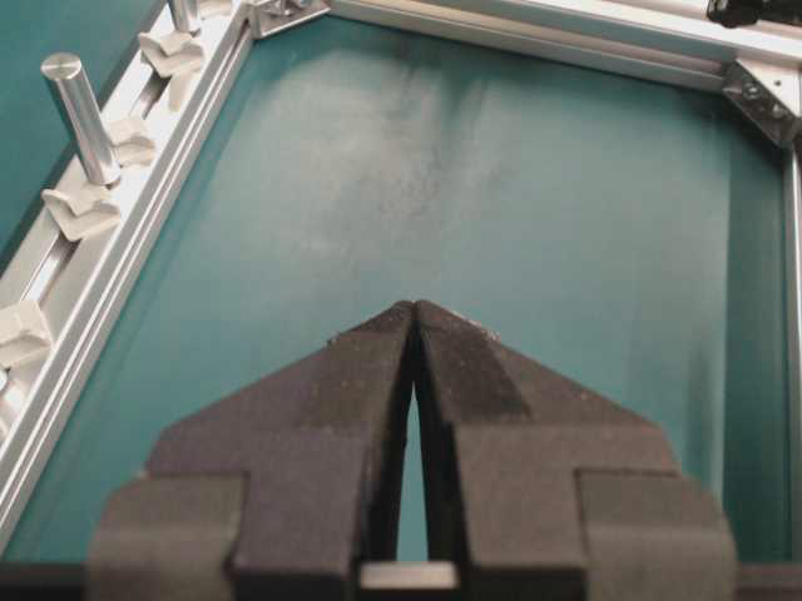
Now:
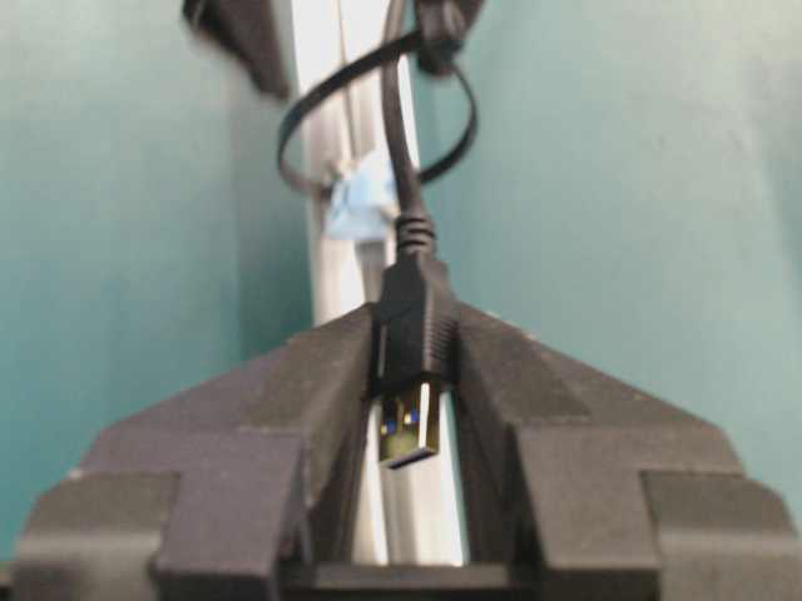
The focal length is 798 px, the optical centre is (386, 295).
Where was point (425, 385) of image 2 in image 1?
moved
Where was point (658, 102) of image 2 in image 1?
out of view
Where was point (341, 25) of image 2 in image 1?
out of view
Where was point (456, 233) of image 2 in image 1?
out of view
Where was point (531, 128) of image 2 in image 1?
out of view
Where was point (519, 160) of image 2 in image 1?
out of view
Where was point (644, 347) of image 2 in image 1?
out of view
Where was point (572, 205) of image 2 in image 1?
out of view
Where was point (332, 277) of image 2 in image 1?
out of view
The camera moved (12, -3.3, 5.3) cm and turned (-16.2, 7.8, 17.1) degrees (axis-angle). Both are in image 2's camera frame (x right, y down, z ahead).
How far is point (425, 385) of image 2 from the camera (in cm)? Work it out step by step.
Same point in image 1: it moved, so can't triangulate
Depth ≈ 13.3 cm
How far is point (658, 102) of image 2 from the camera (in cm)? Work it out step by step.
Same point in image 1: out of view, so can't triangulate
Depth ≈ 25.0 cm
